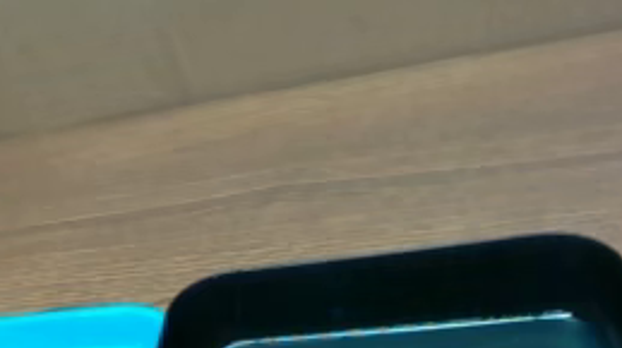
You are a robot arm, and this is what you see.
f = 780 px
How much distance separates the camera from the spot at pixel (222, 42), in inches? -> 24.5 inches.
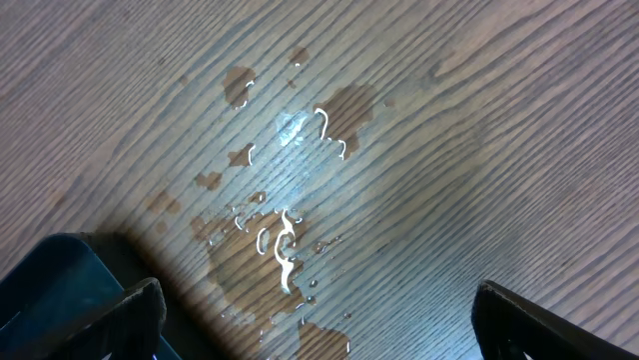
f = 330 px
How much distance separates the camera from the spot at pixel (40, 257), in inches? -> 8.3 inches.
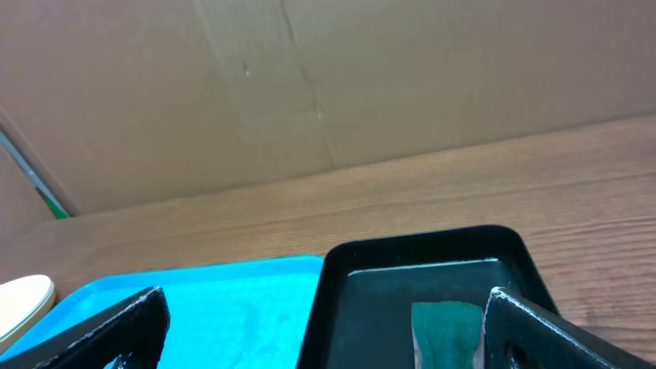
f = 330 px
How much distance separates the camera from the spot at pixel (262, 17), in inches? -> 21.4 inches.
